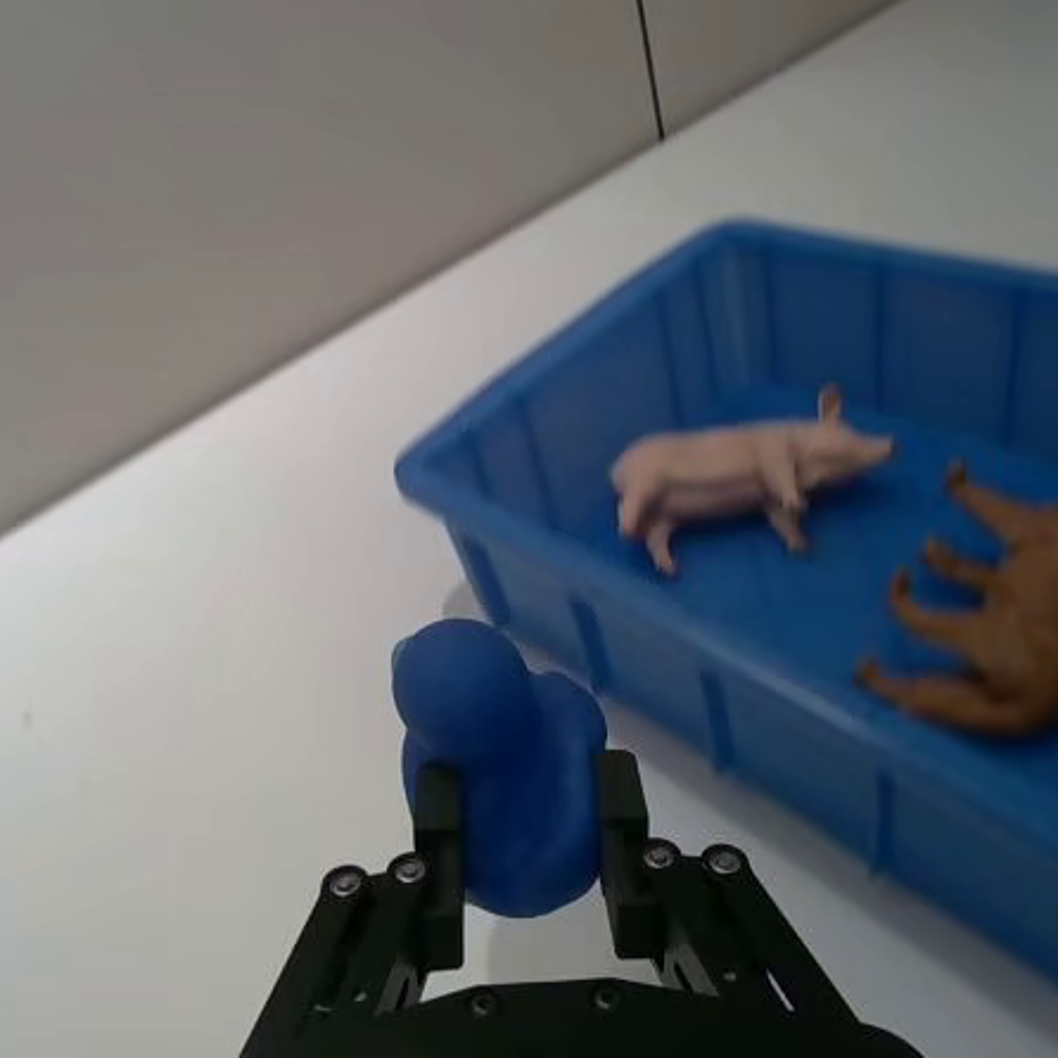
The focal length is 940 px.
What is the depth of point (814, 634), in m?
0.281
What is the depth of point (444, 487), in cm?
27.2
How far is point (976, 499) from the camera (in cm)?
26.9
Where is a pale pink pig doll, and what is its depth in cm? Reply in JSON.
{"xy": [674, 477], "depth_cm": 31.4}
